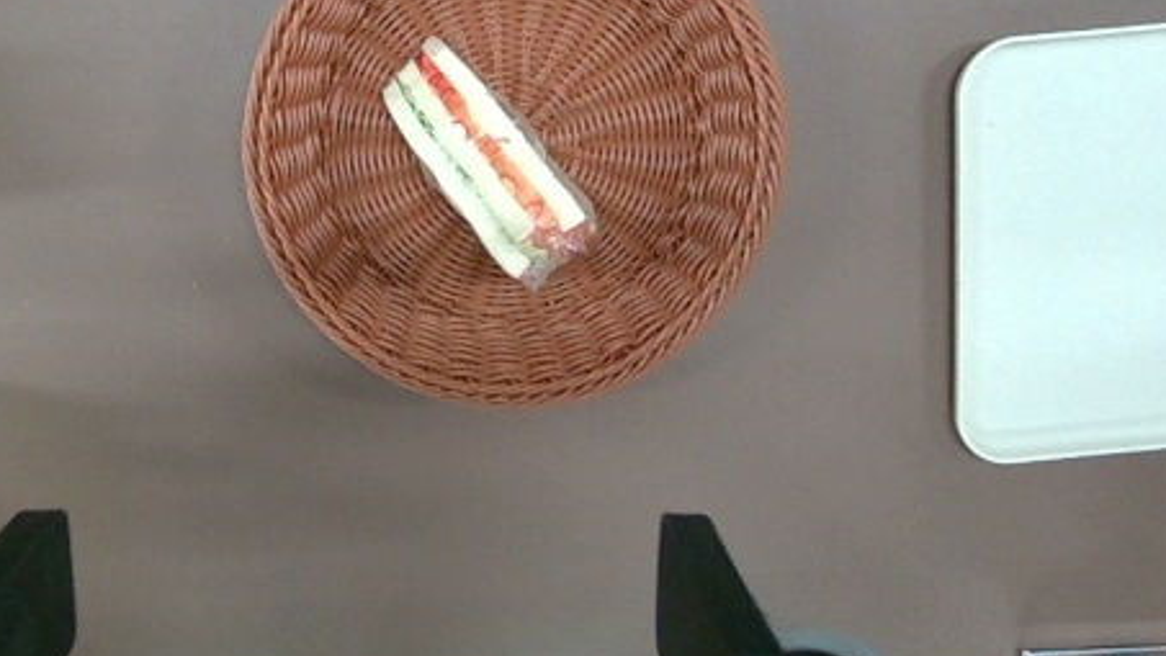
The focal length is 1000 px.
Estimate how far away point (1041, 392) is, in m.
0.619
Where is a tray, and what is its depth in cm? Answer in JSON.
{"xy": [1113, 142], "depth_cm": 59.1}
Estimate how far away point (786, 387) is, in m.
0.620
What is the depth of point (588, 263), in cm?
59.3
